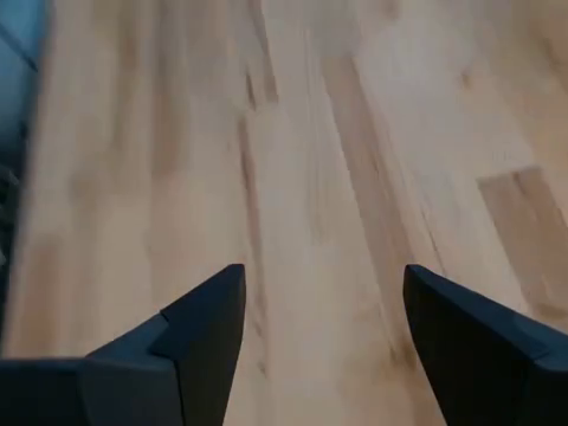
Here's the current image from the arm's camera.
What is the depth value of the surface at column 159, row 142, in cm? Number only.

36.5

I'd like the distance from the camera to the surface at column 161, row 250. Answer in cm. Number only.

32.1

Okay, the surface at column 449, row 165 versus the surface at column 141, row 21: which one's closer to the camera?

surface at column 449, row 165

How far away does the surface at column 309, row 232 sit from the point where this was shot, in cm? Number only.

29.3

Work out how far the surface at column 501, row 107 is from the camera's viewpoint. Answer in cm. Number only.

28.8

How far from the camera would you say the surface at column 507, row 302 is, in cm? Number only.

24.1

